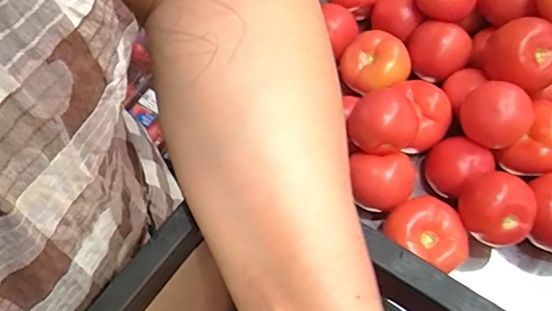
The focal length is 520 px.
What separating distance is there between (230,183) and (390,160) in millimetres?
314

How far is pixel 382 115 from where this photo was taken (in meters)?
0.494

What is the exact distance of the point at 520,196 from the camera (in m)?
0.475

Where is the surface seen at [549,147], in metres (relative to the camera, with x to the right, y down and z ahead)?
(0.269, -0.007, 0.510)

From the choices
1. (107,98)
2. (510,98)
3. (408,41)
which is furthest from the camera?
(408,41)

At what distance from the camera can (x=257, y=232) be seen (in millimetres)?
229

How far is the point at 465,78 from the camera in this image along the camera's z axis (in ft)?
1.836

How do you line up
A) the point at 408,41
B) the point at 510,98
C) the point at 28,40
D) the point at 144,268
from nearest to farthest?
the point at 28,40, the point at 144,268, the point at 510,98, the point at 408,41

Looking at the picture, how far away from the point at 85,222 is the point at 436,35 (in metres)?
0.462

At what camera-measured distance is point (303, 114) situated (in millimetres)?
238

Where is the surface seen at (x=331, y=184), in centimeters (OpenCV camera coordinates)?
(2.6, 1.4, 24.3)

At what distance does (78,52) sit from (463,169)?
0.426 m

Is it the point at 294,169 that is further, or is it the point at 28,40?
the point at 294,169

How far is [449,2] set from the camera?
55.2 cm

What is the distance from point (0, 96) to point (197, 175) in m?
0.100

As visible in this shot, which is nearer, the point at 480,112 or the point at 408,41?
the point at 480,112

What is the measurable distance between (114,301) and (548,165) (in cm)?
44.5

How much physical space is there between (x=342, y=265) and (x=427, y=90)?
1.195ft

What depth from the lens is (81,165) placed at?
0.208 meters

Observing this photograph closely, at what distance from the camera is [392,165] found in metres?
0.515

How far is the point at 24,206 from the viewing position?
18.9cm

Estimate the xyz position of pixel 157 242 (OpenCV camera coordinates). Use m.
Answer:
(-0.063, 0.047, 0.277)
